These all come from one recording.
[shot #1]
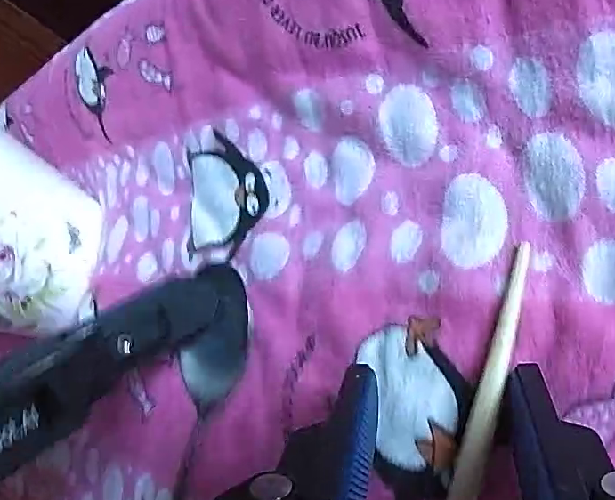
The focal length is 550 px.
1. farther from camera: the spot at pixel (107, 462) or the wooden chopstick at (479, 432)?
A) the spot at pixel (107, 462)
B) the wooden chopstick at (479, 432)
A) the spot at pixel (107, 462)
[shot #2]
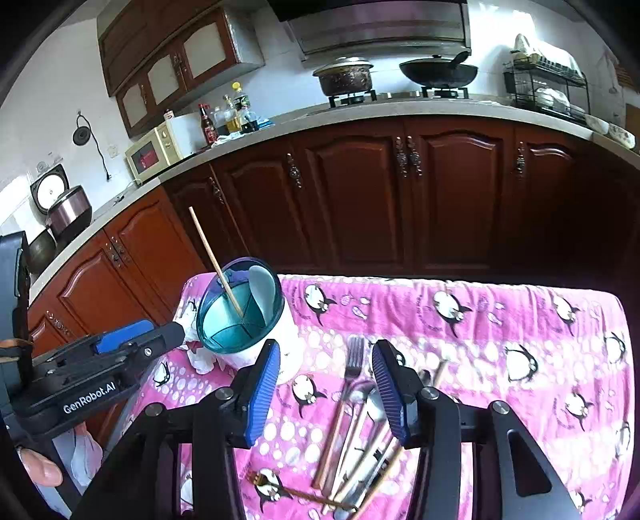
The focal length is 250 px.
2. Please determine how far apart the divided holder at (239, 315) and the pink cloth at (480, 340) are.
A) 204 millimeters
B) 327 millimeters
B) 327 millimeters
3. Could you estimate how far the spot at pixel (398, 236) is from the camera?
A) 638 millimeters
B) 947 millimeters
B) 947 millimeters
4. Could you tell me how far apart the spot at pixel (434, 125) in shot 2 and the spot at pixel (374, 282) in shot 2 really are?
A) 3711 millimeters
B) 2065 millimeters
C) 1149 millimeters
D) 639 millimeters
D) 639 millimeters
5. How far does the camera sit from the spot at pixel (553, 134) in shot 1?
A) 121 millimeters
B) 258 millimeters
A) 121 millimeters
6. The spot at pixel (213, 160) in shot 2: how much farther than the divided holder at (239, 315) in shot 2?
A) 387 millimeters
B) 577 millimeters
B) 577 millimeters
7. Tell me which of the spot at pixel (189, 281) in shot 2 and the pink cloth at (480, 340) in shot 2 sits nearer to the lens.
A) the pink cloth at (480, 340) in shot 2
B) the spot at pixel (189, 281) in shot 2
A) the pink cloth at (480, 340) in shot 2
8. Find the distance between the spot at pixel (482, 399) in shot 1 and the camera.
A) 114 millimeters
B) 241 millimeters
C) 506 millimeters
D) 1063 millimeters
A) 114 millimeters
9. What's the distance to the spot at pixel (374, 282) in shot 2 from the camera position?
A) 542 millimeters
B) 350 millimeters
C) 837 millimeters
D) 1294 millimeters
B) 350 millimeters
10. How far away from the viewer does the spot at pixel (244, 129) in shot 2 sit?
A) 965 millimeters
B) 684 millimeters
A) 965 millimeters
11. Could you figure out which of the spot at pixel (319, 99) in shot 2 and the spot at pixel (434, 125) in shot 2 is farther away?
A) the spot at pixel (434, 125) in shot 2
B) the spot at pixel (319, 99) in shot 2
B) the spot at pixel (319, 99) in shot 2
